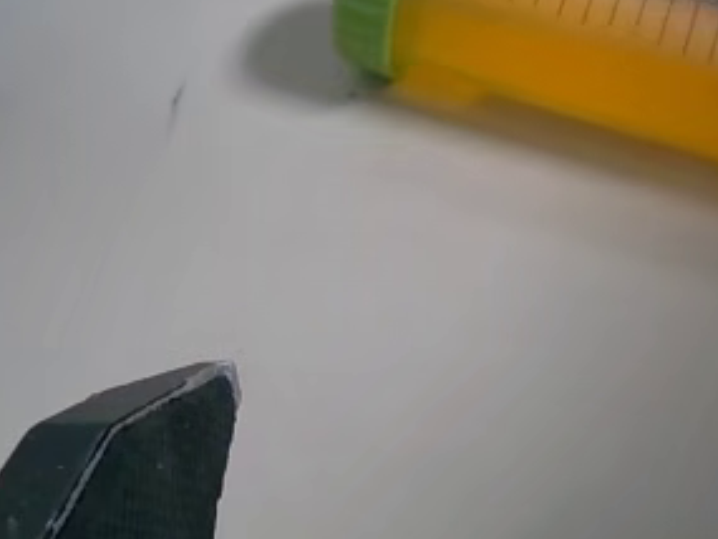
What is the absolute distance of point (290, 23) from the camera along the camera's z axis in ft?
0.679

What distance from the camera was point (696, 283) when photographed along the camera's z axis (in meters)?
0.163

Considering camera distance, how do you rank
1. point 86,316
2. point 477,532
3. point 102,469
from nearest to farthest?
point 102,469
point 477,532
point 86,316

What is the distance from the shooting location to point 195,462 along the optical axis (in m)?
0.091

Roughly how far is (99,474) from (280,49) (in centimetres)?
14.2

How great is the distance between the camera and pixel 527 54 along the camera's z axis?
6.98 inches

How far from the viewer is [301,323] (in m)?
0.158

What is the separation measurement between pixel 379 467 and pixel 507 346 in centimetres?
2.9

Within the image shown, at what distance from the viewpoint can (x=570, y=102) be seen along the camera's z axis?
179 millimetres

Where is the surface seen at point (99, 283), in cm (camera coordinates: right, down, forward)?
(-4.1, 0.2, 16.4)

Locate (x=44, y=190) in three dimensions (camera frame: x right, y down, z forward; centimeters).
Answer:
(-5.3, -1.3, 17.8)

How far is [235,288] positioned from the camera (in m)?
0.163

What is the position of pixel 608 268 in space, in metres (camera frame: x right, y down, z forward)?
(0.042, 0.000, 0.165)

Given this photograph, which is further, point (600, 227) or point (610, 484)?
point (600, 227)

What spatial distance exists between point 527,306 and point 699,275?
0.101ft

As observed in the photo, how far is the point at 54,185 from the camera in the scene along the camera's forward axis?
0.178 meters

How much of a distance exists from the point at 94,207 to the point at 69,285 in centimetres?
1.7

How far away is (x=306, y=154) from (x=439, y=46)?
1.22 inches

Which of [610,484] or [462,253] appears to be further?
[462,253]

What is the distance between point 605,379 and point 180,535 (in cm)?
8.4

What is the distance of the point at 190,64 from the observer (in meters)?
0.199

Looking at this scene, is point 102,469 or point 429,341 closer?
point 102,469

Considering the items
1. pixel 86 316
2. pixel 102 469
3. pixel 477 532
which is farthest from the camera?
pixel 86 316
